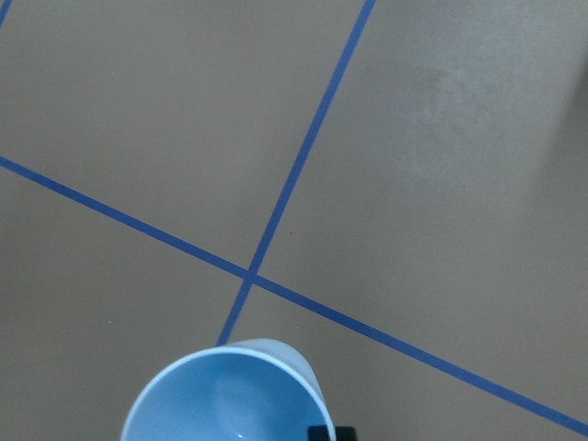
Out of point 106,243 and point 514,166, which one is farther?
point 106,243

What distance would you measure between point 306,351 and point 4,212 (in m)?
0.367

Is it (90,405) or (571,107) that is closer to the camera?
(571,107)

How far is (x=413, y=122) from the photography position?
0.412 metres

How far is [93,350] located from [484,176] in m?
0.431

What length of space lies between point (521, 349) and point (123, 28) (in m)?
0.519

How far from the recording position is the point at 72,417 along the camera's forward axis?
0.442m

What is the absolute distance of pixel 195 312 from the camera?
0.431m

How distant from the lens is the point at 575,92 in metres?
0.392

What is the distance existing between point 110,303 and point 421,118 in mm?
368

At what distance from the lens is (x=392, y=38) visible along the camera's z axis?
1.384 ft

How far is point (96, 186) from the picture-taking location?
45.7 cm

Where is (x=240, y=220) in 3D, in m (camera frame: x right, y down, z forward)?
(-0.055, 0.002, 0.431)

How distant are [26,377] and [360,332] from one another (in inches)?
14.15

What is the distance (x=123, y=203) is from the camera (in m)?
0.451

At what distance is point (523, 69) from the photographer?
401mm

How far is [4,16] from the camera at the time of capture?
491mm

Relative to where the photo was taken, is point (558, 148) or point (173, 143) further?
point (173, 143)

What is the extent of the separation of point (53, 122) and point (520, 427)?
0.562 metres

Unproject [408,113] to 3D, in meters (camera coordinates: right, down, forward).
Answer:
(0.111, -0.103, 0.414)

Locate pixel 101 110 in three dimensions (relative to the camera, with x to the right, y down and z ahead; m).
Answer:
(-0.211, -0.119, 0.463)
